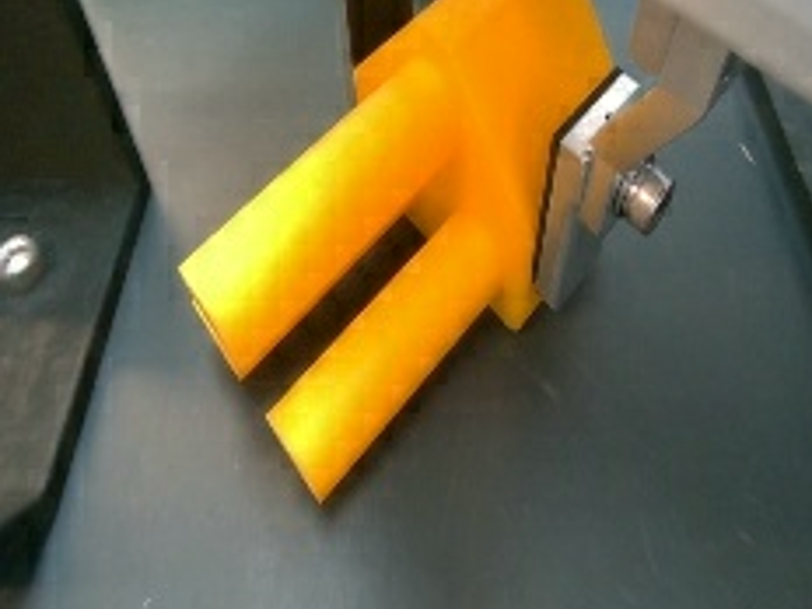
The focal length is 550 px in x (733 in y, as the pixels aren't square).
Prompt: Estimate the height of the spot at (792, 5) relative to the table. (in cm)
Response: 9.6 centimetres

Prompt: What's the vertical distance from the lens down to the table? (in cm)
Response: 12.8 centimetres

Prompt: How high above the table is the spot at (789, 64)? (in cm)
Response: 9.2 centimetres

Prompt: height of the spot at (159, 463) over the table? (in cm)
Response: 0.0 centimetres

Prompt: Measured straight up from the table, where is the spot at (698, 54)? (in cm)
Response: 7.3 centimetres

